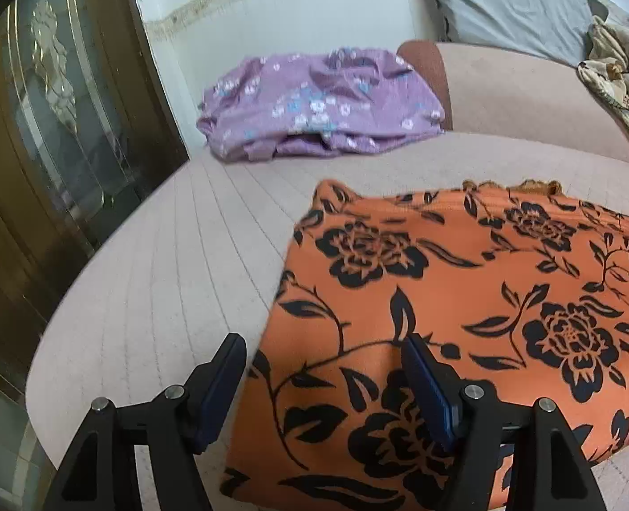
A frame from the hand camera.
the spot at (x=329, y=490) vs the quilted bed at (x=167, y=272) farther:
the quilted bed at (x=167, y=272)
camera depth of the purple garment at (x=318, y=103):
16.3 inches
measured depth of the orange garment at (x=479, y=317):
5.6 inches
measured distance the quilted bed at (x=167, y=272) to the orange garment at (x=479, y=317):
11.6 inches
